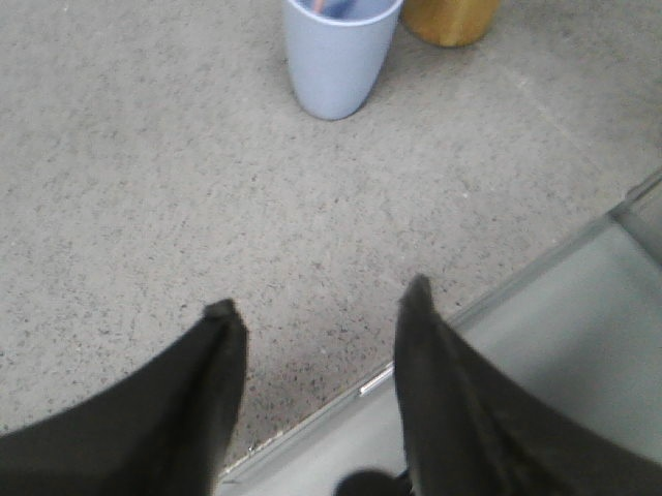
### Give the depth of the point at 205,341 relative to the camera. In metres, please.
0.096 m

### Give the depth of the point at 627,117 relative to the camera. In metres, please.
0.423 m

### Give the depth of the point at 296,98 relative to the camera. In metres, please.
0.405 m

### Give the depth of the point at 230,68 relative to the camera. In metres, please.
0.414 m

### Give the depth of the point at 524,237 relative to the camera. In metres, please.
0.364 m

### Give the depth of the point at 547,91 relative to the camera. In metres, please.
0.429 m

